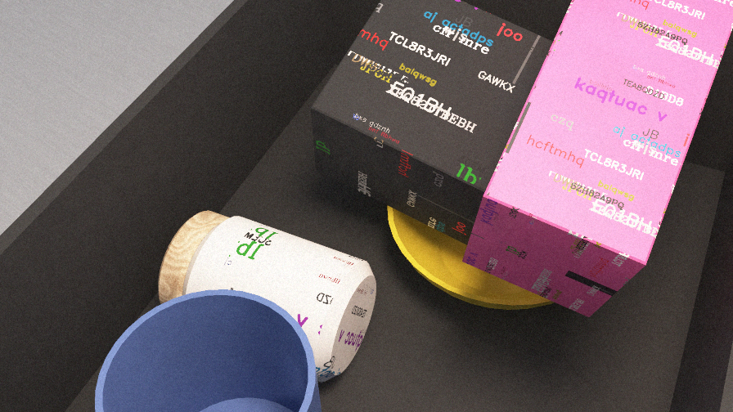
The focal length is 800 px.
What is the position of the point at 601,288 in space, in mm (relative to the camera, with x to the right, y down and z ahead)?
(95, 34, 321)

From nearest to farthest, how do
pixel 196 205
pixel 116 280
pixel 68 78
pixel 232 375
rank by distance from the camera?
pixel 232 375, pixel 116 280, pixel 196 205, pixel 68 78

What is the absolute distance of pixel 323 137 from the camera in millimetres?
420

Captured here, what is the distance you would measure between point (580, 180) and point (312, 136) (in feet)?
0.938

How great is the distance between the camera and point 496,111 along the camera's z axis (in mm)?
398

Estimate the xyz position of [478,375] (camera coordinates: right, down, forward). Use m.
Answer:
(0.060, 0.090, 0.424)

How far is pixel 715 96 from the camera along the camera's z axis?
484 mm

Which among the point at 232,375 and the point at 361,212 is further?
the point at 361,212

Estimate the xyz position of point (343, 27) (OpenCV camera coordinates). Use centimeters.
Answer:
(-1.7, -12.9, 57.5)

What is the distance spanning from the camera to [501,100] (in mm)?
401

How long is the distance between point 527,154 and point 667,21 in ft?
0.272

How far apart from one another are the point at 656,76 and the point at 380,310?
210 millimetres

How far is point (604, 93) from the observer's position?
305 mm

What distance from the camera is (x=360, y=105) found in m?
0.398

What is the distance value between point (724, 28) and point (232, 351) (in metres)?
0.257

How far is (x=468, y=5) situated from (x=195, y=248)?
0.631ft

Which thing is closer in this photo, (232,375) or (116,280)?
(232,375)

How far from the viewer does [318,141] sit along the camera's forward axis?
428 mm

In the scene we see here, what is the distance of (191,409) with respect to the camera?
40.3cm

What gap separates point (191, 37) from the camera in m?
0.636

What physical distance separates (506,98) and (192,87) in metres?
0.169

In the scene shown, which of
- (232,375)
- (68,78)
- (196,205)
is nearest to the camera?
(232,375)
